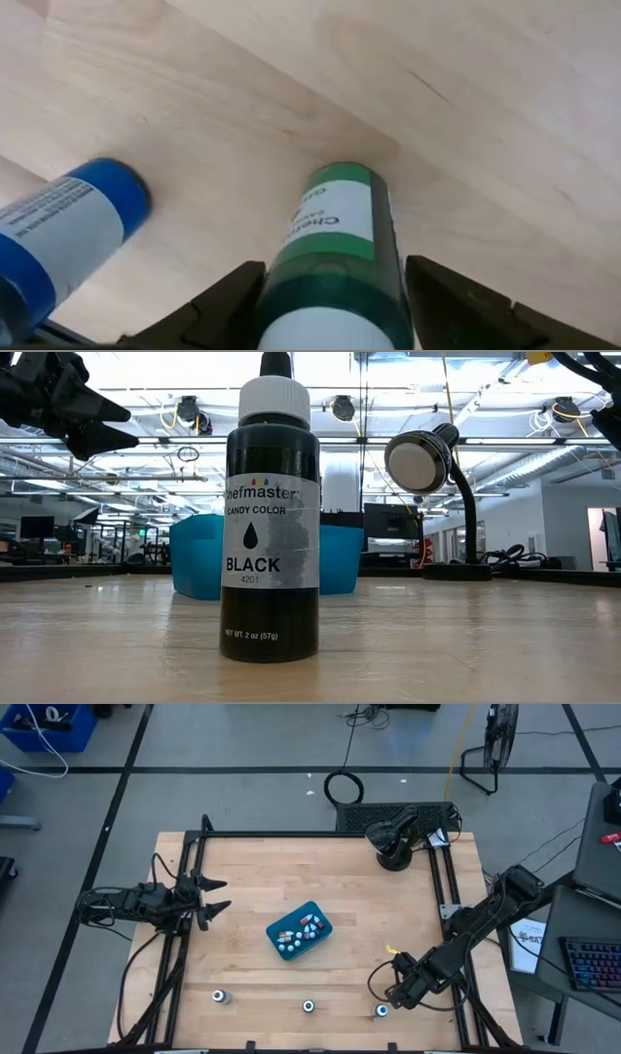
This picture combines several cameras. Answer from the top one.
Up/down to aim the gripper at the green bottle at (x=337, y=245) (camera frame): up
